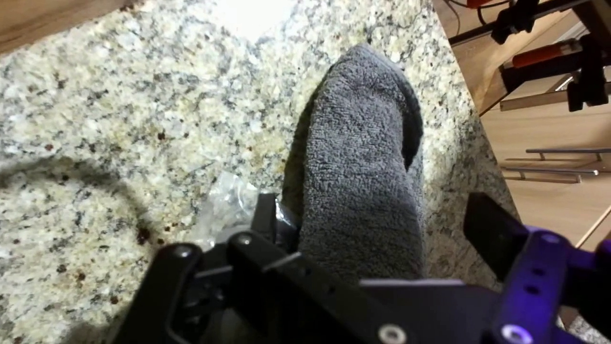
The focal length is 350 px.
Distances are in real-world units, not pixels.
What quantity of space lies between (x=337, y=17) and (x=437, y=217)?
20.6cm

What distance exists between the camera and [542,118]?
1.107 meters

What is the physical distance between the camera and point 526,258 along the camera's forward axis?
9.9cm

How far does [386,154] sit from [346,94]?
0.181 ft

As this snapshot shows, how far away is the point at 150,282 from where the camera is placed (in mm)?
94

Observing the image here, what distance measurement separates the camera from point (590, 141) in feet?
2.851

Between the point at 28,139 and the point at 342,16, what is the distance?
236 mm

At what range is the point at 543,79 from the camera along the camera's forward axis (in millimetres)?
1388

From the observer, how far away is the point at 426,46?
326 mm

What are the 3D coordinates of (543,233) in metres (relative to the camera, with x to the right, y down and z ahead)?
(0.082, 0.021, 0.121)

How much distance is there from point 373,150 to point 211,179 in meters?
0.118

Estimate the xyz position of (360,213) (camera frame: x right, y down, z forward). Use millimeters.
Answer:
(35, 27, 232)

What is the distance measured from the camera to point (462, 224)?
35.5cm

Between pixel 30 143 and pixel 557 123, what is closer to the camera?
pixel 30 143

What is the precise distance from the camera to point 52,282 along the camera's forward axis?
0.215m

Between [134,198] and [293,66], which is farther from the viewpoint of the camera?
[293,66]

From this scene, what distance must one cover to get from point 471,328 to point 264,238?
0.066 m

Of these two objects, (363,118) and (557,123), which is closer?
(363,118)

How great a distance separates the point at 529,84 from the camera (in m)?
1.416

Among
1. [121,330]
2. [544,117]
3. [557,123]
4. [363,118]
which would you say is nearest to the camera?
[121,330]

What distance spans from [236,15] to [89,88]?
0.110 meters

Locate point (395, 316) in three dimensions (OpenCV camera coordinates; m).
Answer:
(0.019, 0.031, 0.075)

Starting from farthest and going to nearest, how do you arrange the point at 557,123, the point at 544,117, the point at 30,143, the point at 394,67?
the point at 544,117 → the point at 557,123 → the point at 394,67 → the point at 30,143
